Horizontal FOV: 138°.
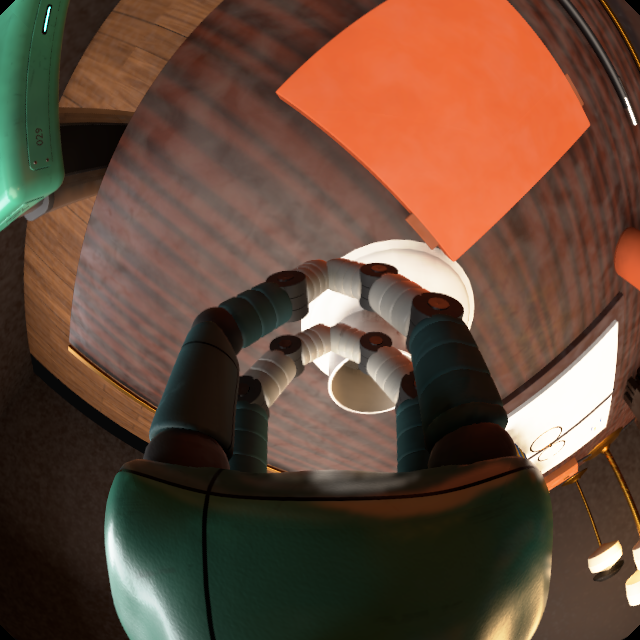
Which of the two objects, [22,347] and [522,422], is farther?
[22,347]

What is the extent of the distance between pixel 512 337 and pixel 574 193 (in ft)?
0.875

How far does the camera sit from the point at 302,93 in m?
0.189

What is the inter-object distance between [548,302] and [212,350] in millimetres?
502

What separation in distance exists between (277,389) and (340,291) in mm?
51

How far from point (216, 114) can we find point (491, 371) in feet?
1.904

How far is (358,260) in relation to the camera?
0.309m

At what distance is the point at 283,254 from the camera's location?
1.026 ft

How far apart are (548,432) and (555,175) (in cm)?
72.4

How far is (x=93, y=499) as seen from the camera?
1529 millimetres

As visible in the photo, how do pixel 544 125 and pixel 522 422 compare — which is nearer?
pixel 544 125

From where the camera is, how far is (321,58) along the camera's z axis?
0.166m

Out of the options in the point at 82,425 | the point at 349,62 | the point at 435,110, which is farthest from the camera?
the point at 82,425

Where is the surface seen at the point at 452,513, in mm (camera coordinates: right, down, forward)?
(17, 25, 25)

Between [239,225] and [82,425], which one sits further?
[82,425]

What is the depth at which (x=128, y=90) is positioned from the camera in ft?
2.082

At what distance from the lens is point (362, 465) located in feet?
1.985

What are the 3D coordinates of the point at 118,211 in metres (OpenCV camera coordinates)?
(-0.276, -0.149, 0.271)

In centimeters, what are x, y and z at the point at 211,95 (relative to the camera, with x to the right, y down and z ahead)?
(-12.0, -24.8, 20.3)

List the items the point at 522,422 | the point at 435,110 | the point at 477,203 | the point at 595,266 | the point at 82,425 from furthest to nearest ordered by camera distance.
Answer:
1. the point at 82,425
2. the point at 522,422
3. the point at 595,266
4. the point at 477,203
5. the point at 435,110

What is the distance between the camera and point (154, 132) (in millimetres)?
220

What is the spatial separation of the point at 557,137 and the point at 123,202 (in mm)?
569

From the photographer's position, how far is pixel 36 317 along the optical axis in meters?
1.307
